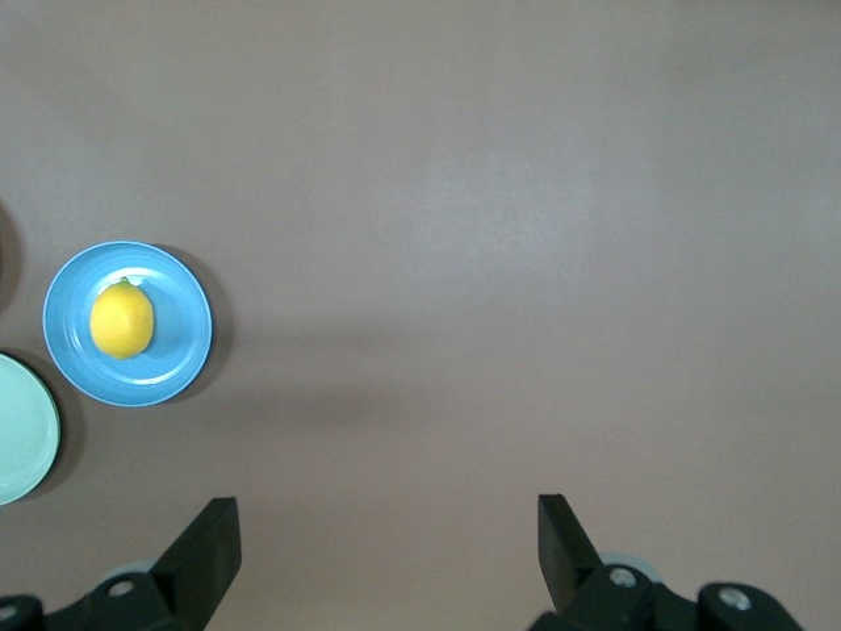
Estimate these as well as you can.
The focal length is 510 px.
[request] Which side edge, left or right, would the blue plate at x=181, y=345 leave the frame through if it took the shortest horizontal path out?
[reply] Left
[request] After a top-bottom mirror of this image, would the lemon sit in the left or right half?
[reply] Left
[request] If one sentence says the lemon is not left of centre and another says the lemon is not right of centre, which sentence is correct, the second or the first?
[reply] The second
